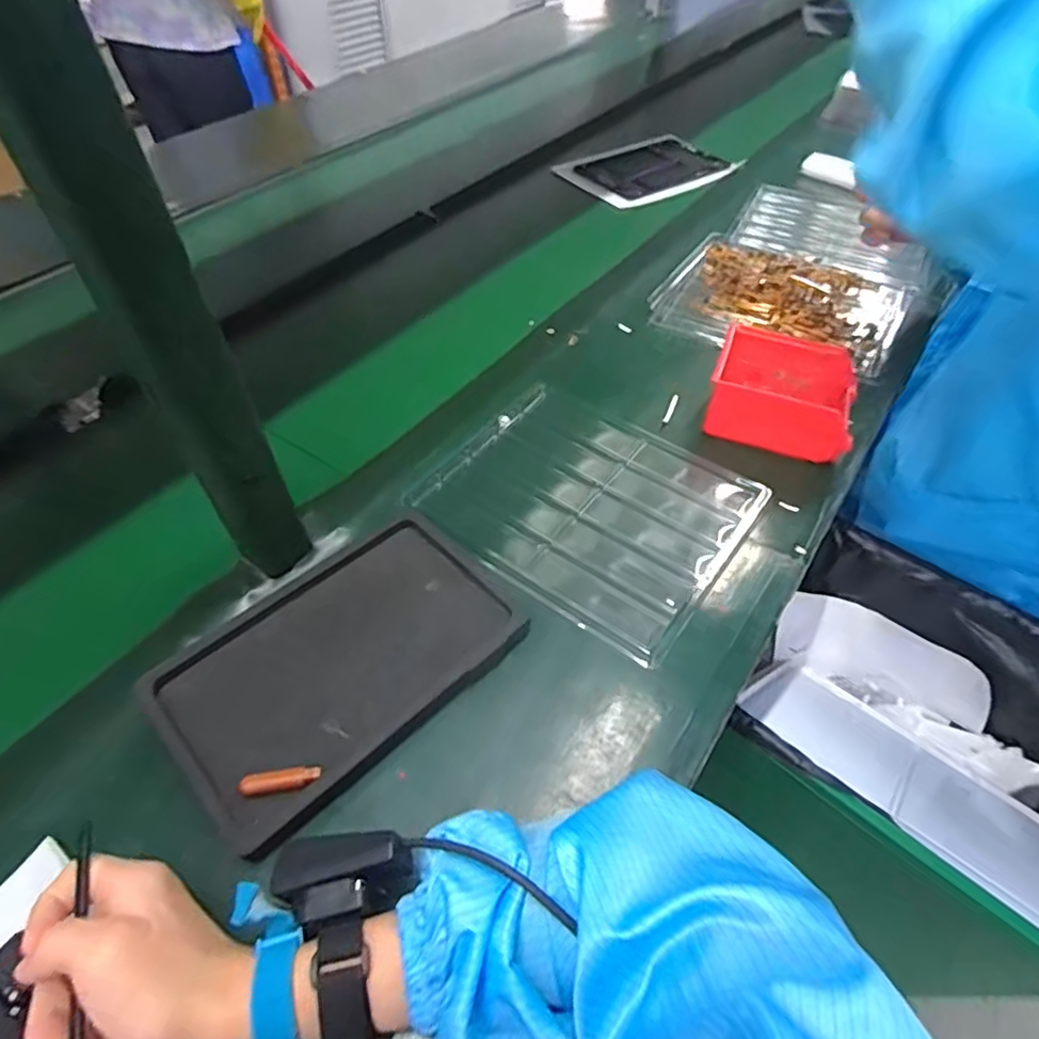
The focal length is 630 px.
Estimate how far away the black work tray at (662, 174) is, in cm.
109.9
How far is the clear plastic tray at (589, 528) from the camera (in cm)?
58.7
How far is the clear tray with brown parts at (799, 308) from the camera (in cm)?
78.7
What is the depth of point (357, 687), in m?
0.462
